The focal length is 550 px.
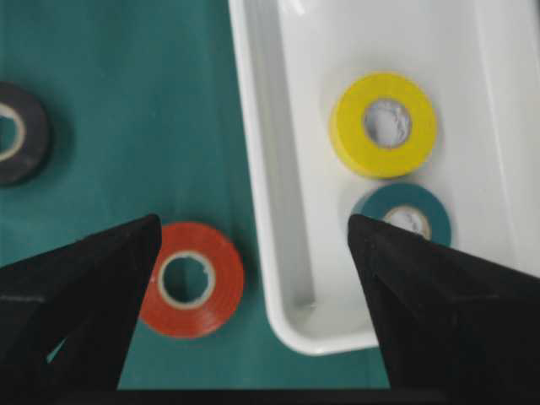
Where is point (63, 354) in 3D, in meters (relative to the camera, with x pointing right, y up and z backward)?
(-0.045, -0.032, -0.120)

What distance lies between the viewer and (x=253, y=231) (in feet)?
1.236

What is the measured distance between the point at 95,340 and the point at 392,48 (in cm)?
34.6

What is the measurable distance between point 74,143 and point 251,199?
0.123m

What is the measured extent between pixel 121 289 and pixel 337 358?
0.278 meters

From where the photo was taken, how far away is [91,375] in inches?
4.58

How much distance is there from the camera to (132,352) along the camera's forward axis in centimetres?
35.6

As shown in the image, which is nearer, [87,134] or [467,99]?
[87,134]

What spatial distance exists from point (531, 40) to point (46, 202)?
13.67 inches

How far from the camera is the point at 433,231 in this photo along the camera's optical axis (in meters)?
0.378

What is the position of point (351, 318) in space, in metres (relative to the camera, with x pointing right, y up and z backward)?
(0.057, -0.072, -0.368)

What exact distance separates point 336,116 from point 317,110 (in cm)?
2.2

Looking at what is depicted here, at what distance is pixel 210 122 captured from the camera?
37.8 centimetres

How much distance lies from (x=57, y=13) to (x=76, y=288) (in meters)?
0.320

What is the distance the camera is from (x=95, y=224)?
35.9cm

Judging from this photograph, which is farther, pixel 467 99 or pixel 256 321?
pixel 467 99

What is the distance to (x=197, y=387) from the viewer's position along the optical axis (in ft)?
1.184

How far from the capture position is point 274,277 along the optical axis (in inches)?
13.15

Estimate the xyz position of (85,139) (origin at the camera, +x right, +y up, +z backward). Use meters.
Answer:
(-0.120, 0.047, -0.362)

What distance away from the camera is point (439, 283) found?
96 millimetres

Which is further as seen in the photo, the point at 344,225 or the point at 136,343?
the point at 344,225
